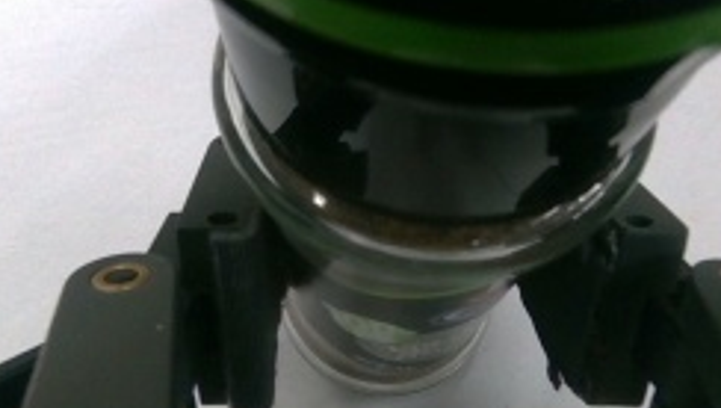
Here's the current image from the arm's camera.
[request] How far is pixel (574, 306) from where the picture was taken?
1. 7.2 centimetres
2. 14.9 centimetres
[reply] 1. 7.2 centimetres
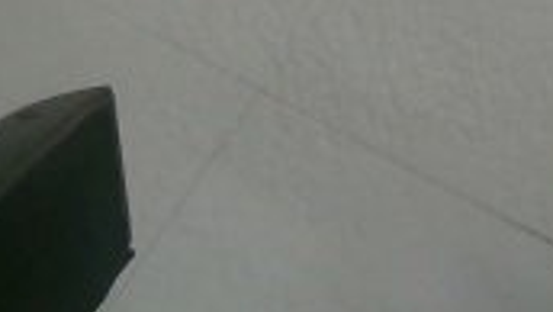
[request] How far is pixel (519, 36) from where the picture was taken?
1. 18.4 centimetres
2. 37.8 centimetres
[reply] 1. 18.4 centimetres
